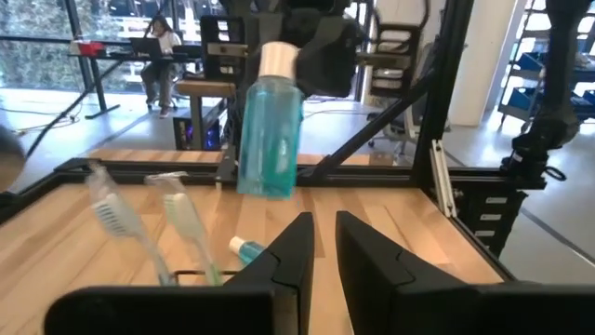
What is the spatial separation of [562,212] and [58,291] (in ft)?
9.327

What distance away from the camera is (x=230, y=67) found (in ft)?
0.912

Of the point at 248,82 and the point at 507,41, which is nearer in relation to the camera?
the point at 248,82

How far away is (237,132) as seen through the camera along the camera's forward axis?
1.767 ft

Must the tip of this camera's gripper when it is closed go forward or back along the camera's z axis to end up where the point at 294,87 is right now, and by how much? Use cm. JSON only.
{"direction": "forward", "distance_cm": 6.8}

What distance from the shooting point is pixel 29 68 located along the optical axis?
397.2 centimetres

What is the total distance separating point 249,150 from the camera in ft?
0.579

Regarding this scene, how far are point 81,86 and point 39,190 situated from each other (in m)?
4.468

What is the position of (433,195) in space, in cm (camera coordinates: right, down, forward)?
(26.4, 5.0, 59.1)

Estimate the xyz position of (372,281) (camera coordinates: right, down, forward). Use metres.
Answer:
(0.017, 0.026, 0.069)

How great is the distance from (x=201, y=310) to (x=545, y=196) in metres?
3.071

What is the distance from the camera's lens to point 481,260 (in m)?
0.426

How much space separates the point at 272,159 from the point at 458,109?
4.305 meters

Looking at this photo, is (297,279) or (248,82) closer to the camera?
(297,279)

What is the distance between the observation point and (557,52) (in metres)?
0.533

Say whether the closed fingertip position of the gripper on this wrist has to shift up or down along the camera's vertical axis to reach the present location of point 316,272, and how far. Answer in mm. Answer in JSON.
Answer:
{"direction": "down", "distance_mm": 113}

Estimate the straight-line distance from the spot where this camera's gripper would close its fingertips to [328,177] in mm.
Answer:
509

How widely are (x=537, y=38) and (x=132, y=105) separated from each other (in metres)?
5.145

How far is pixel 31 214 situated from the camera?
1.564ft

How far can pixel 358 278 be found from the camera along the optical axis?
7.9 cm

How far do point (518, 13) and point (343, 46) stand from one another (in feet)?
15.219

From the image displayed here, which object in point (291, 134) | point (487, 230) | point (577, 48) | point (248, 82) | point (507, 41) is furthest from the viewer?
point (507, 41)

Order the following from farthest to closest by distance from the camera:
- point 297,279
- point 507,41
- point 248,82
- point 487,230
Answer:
point 507,41 > point 487,230 > point 248,82 > point 297,279

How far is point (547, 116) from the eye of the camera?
578 millimetres

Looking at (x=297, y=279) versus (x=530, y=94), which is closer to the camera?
(x=297, y=279)

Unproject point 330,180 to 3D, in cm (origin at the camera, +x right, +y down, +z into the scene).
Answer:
(6.3, 2.0, 61.1)

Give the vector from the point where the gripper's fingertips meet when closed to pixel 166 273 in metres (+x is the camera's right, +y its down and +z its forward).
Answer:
(-0.103, 0.053, 0.100)
